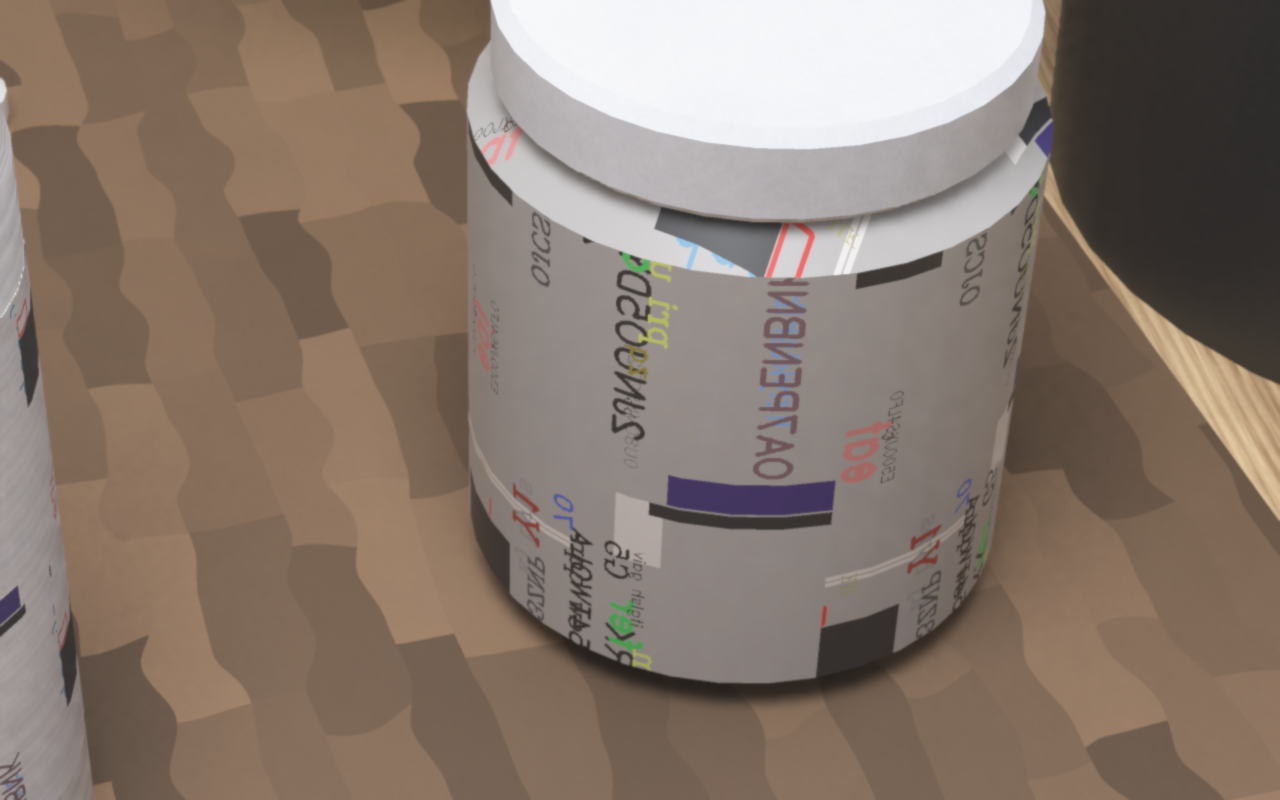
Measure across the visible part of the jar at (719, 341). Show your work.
Real size ~ 8.0 cm
Endpoints: (468, 341), (1021, 341)
Size in the image = 1021 - 468 = 553 px
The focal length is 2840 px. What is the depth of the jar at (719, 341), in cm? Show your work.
Depth = focal length * real size / size in the image = 2840 * 8.0 / 553 = 41.1 cm
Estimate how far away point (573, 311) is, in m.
0.386
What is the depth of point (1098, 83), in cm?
50.1
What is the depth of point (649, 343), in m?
0.382
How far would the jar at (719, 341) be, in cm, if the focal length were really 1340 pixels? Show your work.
Depth = focal length * real size / size in the image = 1340 * 8.0 / 553 = 19.4 cm
